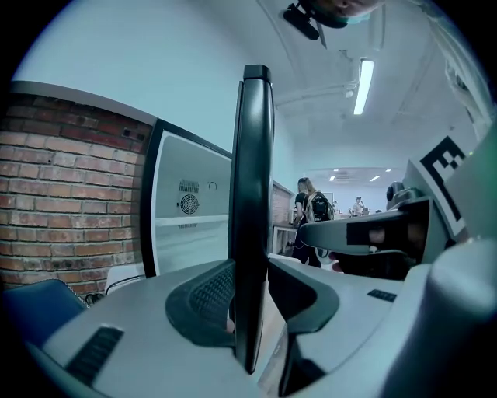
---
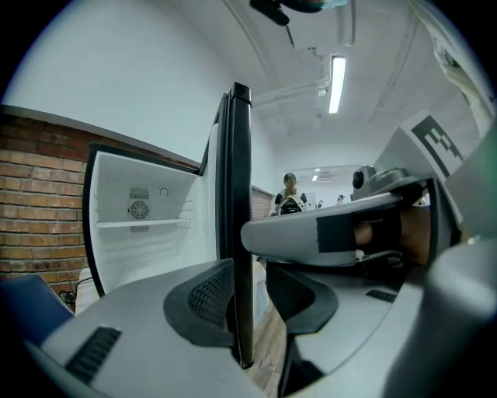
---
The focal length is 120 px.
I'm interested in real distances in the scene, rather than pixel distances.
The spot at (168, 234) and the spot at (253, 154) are 5.7 ft apart.
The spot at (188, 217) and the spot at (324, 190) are 15.2 ft apart.
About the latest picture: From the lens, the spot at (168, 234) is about 1.7 ft away.
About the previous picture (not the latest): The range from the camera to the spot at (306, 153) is 9.4 ft.
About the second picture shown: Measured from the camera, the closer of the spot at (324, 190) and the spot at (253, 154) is the spot at (253, 154).
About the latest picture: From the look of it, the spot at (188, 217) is 1.7 ft from the camera.
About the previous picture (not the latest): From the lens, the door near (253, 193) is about 0.3 ft away.
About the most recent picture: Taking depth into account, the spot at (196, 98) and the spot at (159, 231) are 3.5 ft apart.
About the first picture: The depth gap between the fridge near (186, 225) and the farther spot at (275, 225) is 5.0 ft.
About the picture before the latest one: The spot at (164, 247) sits 1.2 ft from the camera.
